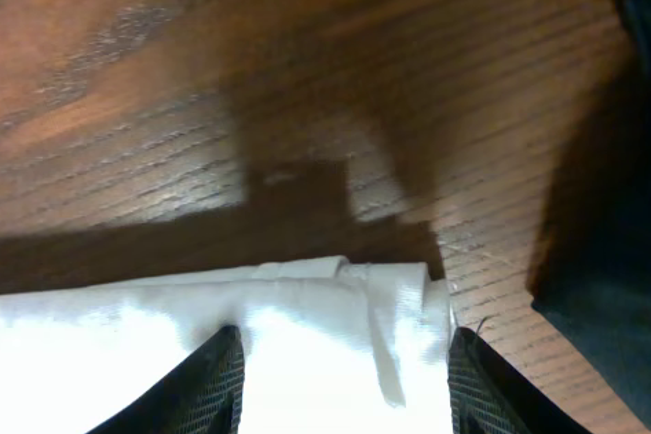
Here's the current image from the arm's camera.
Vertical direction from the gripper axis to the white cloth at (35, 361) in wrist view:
down
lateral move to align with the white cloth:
left: 8cm
